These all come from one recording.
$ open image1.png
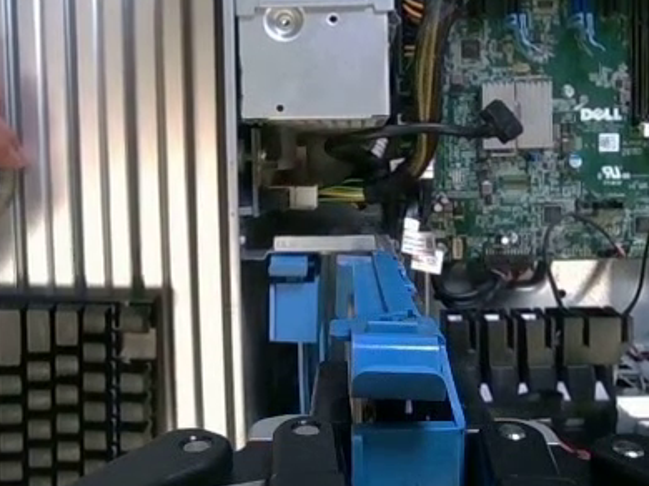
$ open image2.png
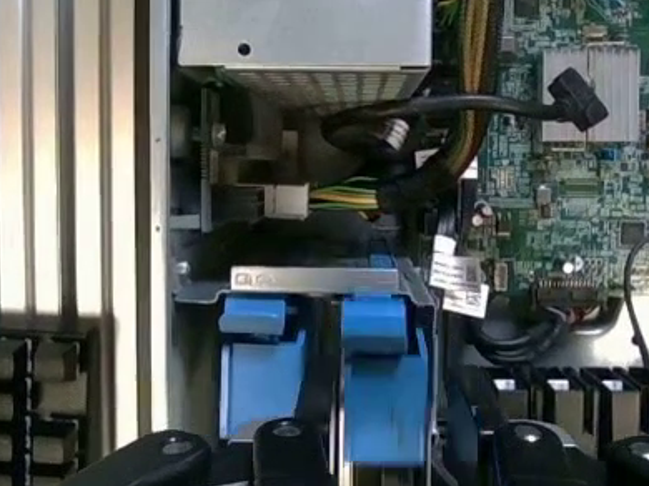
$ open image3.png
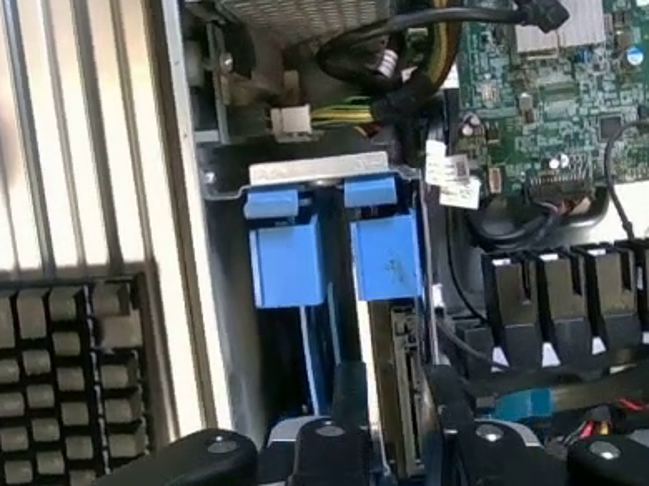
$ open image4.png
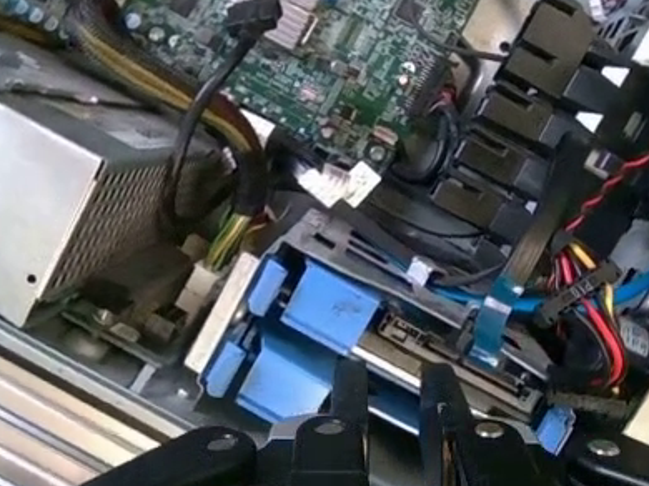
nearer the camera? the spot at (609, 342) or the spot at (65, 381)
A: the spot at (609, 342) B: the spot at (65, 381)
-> A
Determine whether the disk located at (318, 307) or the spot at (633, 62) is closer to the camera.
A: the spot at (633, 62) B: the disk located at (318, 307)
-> B
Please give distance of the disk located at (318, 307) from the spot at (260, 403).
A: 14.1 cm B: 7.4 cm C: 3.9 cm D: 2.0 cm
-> C
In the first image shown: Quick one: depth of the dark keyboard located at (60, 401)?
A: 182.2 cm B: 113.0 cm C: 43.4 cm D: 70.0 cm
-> C
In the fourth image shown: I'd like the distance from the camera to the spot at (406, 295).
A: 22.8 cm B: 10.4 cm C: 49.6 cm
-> A
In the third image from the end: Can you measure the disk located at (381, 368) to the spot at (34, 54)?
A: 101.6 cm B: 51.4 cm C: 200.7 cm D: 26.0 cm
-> D
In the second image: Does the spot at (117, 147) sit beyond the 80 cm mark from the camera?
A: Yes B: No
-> B
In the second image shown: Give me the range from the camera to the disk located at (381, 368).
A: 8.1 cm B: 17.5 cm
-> B
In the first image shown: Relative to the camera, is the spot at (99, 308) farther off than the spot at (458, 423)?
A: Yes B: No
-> A
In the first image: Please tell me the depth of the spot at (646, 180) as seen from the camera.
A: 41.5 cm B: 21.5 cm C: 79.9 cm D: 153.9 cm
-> A
